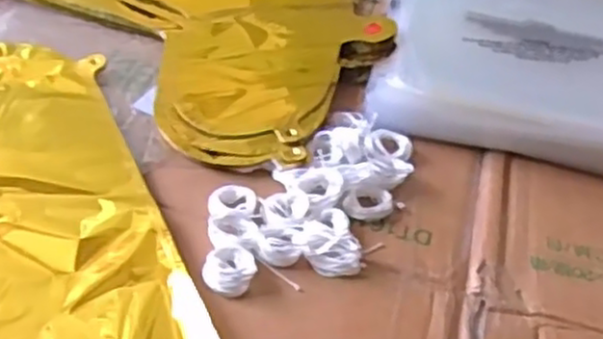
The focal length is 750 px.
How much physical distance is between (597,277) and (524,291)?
0.049 m

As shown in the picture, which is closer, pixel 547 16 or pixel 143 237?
pixel 143 237

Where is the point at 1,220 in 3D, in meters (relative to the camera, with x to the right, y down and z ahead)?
(-0.174, 0.029, 0.425)

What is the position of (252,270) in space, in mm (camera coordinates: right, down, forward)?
(-27, 56, 413)

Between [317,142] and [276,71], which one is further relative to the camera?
[276,71]

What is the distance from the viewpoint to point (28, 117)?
1.618 ft

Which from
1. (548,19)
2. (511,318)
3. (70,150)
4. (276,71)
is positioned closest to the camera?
(511,318)

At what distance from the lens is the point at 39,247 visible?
1.362 ft

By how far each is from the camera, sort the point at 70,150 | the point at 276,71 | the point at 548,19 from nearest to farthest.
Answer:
the point at 70,150
the point at 276,71
the point at 548,19

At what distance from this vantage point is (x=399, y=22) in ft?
1.981

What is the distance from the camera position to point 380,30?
580 millimetres

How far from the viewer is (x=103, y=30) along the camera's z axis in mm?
594

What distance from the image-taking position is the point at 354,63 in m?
0.570

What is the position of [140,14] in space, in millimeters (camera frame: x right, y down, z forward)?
(-133, -127, 612)

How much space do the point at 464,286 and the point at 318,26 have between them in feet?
0.824

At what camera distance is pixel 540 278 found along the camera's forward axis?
443 mm

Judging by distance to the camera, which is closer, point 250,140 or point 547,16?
point 250,140

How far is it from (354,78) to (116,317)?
0.271 m

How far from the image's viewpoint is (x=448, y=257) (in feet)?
1.474

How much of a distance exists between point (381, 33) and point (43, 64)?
25.5 centimetres

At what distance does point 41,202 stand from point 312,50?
23.5 cm

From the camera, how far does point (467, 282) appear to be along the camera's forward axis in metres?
0.437

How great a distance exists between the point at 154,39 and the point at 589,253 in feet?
1.152
